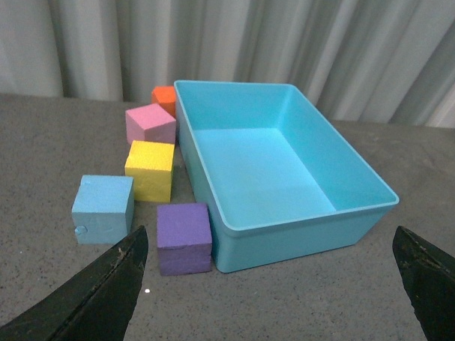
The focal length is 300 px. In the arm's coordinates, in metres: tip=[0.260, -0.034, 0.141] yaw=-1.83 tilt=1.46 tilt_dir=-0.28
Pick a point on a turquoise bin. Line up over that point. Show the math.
Turquoise bin: at (285, 187)
Going straight down, the gripper lands: below the picture
Error right in the picture ≈ 0.109 m
Error up in the picture ≈ 0.314 m
Picture right, in the arm's axes = (cos(yaw), sin(yaw)) = (cos(-1.83), sin(-1.83)) = (-0.256, -0.967)
Picture up, in the arm's axes = (-sin(yaw), cos(yaw)) = (0.967, -0.256)
Move = error right × picture right + error up × picture up = 0.109 × (-0.256, -0.967) + 0.314 × (0.967, -0.256) = (0.276, -0.186) m
Target = tip + move = (0.260, -0.034) + (0.276, -0.186) = (0.536, -0.220) m
Distance to move = √(0.276² + (-0.186)²) = 0.333 m
Lined up before the move (within 0.02 m)? 0.333 ≥ 0.02, so no
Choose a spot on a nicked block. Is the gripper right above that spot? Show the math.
Nicked block: at (102, 210)
Going straight down, the gripper lands: below the picture
Error right in the picture ≈ -0.130 m
Error up in the picture ≈ 0.166 m
Picture right, in the arm's axes = (cos(yaw), sin(yaw)) = (cos(-1.83), sin(-1.83)) = (-0.256, -0.967)
Picture up, in the arm's axes = (-sin(yaw), cos(yaw)) = (0.967, -0.256)
Move = error right × picture right + error up × picture up = -0.130 × (-0.256, -0.967) + 0.166 × (0.967, -0.256) = (0.194, 0.083) m
Target = tip + move = (0.260, -0.034) + (0.194, 0.083) = (0.454, 0.049) m
Distance to move = √(0.194² + 0.083²) = 0.211 m
Lined up (within 0.02 m)? 0.211 ≥ 0.02, so no
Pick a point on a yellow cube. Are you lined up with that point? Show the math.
Yellow cube: at (148, 163)
Going straight down, the gripper lands: below the picture
Error right in the picture ≈ -0.100 m
Error up in the picture ≈ 0.248 m
Picture right, in the arm's axes = (cos(yaw), sin(yaw)) = (cos(-1.83), sin(-1.83)) = (-0.256, -0.967)
Picture up, in the arm's axes = (-sin(yaw), cos(yaw)) = (0.967, -0.256)
Move = error right × picture right + error up × picture up = -0.100 × (-0.256, -0.967) + 0.248 × (0.967, -0.256) = (0.265, 0.033) m
Target = tip + move = (0.260, -0.034) + (0.265, 0.033) = (0.525, -0.001) m
Distance to move = √(0.265² + 0.033²) = 0.267 m
Lined up (within 0.02 m)? 0.267 ≥ 0.02, so no
